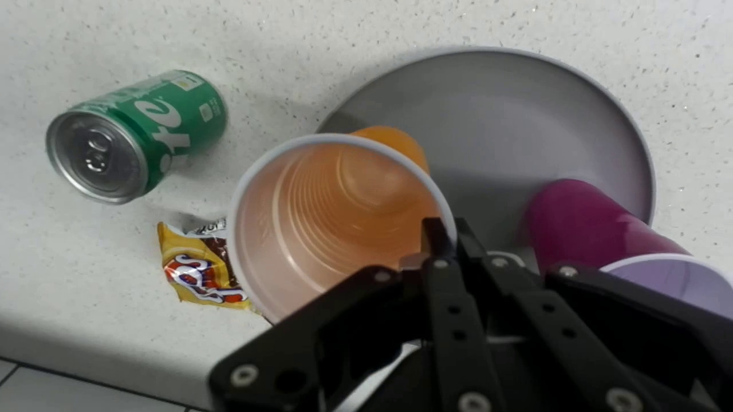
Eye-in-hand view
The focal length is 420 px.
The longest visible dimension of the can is 108 millimetres.
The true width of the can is 56 millimetres.
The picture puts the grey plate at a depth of 289 millimetres.
